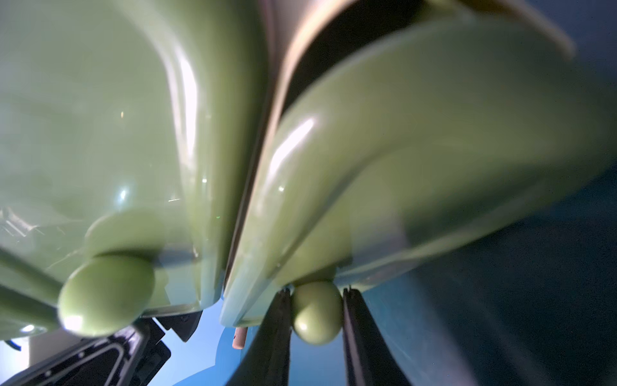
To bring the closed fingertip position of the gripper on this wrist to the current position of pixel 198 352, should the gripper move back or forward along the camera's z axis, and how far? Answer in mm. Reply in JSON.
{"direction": "forward", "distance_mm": 489}

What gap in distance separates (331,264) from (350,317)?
0.02 meters

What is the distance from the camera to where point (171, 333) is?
0.22 m

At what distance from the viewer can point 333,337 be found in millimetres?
83

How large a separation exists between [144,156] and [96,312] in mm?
50

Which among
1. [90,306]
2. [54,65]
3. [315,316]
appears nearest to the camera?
[54,65]

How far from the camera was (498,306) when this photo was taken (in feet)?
0.21

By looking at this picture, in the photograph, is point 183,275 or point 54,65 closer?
point 54,65

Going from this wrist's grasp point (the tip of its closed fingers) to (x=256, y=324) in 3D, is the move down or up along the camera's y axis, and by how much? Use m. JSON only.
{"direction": "down", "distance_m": 0.047}

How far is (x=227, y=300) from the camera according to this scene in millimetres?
112

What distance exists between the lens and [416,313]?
0.09 meters

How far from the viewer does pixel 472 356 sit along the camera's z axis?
0.230ft

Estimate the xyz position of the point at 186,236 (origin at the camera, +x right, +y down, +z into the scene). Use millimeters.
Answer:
(-37, 15, 66)

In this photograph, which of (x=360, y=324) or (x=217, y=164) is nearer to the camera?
(x=217, y=164)

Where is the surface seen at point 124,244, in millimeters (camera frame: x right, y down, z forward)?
(-55, 17, 65)

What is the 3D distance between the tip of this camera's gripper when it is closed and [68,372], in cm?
14.6

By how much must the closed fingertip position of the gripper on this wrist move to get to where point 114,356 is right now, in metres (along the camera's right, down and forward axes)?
(-0.113, 0.043, 0.031)

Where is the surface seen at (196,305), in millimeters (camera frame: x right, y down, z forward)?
(-67, 68, 130)

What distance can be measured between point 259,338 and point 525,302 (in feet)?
0.25

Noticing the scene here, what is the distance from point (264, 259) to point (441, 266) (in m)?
0.07

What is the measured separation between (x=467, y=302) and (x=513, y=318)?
0.01 m

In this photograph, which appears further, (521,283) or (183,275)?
(183,275)

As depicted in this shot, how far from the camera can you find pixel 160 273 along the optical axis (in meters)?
0.09

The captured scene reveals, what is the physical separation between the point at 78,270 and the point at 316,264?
7.2 centimetres

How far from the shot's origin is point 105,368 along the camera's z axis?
12.4cm

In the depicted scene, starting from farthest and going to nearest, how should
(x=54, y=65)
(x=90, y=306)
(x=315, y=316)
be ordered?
(x=315, y=316), (x=90, y=306), (x=54, y=65)

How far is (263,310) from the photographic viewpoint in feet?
0.40
